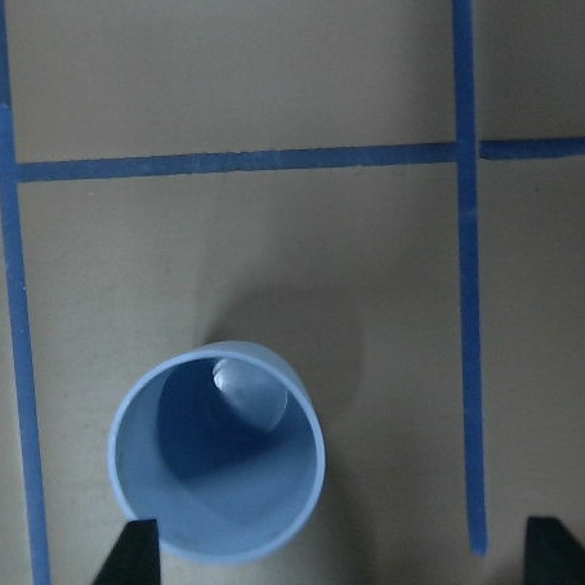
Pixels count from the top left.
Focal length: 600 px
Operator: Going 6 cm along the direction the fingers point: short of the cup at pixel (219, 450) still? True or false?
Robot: true
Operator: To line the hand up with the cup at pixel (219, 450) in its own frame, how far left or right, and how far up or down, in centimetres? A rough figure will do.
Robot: The gripper should go 5 cm left and 3 cm down.
